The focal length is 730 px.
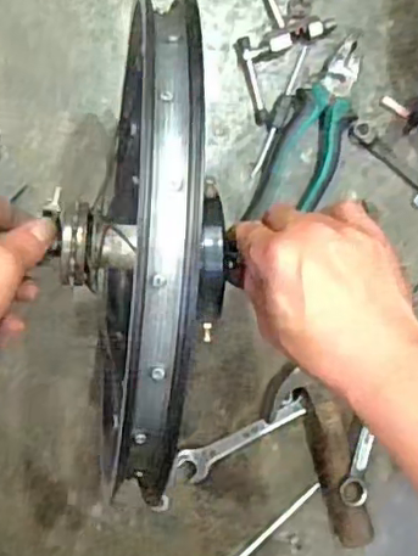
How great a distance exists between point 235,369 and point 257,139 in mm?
204

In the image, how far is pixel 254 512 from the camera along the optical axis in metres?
0.65

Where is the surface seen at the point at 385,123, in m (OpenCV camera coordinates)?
(0.156, -0.137, 0.650)

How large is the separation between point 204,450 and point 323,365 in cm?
27.1

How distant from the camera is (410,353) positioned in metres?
0.38

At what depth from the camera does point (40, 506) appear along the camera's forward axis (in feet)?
2.01

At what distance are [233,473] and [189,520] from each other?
57mm

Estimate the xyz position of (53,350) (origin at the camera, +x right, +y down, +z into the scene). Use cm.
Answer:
(-13.1, 6.1, 60.4)

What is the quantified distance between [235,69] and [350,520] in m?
0.41

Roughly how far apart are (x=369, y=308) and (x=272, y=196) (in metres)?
0.25

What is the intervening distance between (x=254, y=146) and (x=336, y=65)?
0.324 ft

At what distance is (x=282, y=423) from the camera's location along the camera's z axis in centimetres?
64.1

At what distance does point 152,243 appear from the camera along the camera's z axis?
1.043 ft

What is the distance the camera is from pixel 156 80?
339 millimetres

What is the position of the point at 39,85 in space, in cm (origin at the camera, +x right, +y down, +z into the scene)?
(-13.9, -15.8, 59.6)

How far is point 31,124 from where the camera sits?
59.7 centimetres

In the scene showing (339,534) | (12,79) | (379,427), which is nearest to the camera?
(379,427)

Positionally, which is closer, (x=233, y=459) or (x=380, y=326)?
(x=380, y=326)

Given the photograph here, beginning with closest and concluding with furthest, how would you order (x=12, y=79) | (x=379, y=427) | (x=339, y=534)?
(x=379, y=427) < (x=12, y=79) < (x=339, y=534)

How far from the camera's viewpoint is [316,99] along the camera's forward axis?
2.060 ft

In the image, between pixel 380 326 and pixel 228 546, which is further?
pixel 228 546

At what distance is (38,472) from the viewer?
61.4cm
